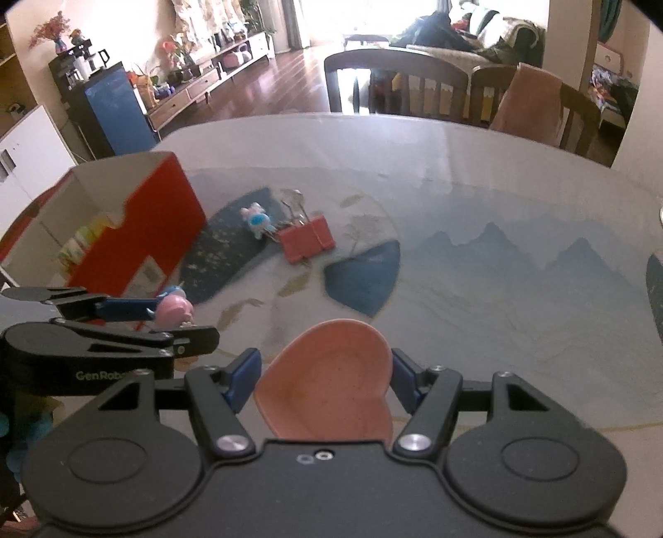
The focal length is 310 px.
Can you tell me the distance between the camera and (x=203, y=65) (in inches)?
92.02

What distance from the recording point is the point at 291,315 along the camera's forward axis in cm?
27.4

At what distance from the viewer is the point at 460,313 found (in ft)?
0.834

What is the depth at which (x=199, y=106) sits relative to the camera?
101.72 inches

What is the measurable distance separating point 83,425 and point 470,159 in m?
0.469

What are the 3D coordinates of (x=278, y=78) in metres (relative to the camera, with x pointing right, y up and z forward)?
(-0.500, 2.197, 2.755)

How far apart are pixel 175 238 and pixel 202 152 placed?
247 millimetres

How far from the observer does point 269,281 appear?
0.977 ft

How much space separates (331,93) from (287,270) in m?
0.809

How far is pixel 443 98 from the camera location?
4.548ft

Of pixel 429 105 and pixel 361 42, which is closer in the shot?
pixel 429 105

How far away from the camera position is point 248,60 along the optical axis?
2915 millimetres

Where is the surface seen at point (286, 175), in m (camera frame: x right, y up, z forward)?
(-0.052, 0.145, 0.395)

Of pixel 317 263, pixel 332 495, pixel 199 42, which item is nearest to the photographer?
pixel 332 495

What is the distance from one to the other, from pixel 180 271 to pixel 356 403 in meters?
0.277

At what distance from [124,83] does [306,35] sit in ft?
10.311

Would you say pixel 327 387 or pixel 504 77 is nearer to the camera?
pixel 327 387

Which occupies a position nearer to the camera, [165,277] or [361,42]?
[165,277]

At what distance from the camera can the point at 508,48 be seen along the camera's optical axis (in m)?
1.096

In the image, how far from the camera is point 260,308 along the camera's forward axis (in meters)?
0.282

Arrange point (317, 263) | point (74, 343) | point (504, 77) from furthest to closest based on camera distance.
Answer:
point (504, 77) > point (317, 263) > point (74, 343)

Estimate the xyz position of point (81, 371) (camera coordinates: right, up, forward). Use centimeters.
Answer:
(-10.0, -3.6, 9.4)

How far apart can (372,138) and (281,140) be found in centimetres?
14.4
